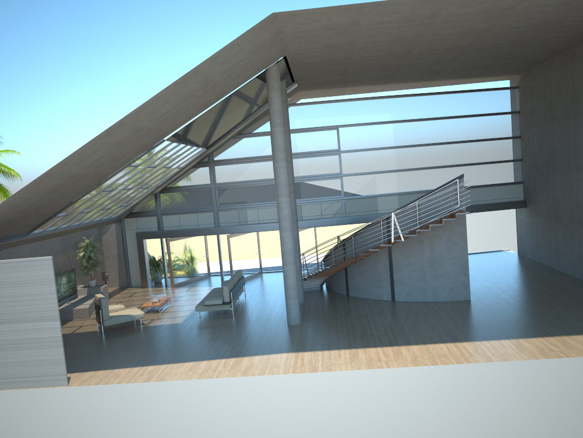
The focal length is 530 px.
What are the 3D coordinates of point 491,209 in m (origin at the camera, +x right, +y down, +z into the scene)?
(7.78, -0.36, 20.49)

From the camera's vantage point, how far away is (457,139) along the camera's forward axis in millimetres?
20474

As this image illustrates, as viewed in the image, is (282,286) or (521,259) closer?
(282,286)

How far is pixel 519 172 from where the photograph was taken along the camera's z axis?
20.9m

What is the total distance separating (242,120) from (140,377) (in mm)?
9761

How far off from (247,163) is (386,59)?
713 centimetres

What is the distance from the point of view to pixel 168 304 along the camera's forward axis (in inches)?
698

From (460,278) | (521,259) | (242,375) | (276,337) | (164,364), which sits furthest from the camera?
(521,259)

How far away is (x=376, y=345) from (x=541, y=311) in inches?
188

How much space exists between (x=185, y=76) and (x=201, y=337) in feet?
22.3

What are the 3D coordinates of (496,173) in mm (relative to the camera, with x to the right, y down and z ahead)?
(8070, -1813, 20757)

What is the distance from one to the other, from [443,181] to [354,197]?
361 centimetres

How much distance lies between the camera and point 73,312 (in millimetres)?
16908

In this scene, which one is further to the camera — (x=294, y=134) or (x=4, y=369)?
(x=294, y=134)

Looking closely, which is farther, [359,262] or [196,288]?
[196,288]

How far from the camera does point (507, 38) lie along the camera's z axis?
1400cm

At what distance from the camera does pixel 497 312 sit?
45.0 ft

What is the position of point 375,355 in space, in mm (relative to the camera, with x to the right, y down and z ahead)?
(1816, 2935, 11330)

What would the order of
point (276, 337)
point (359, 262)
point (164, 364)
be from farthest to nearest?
point (359, 262)
point (276, 337)
point (164, 364)

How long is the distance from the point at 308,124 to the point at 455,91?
5.79 meters

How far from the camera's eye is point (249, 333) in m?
13.7

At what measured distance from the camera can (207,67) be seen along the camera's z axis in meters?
10.7

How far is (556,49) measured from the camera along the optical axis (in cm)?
1598
